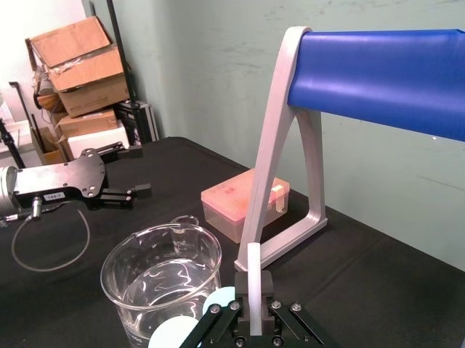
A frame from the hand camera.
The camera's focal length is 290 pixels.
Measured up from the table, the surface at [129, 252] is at eleven centimetres.
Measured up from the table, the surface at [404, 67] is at twenty-five centimetres.
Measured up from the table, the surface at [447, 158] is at three centimetres.
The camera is twenty-eight centimetres above the table.
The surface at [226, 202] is five centimetres above the table.
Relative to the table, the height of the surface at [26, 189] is thirteen centimetres.
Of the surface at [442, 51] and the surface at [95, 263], the surface at [442, 51] is higher.
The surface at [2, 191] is fourteen centimetres above the table.
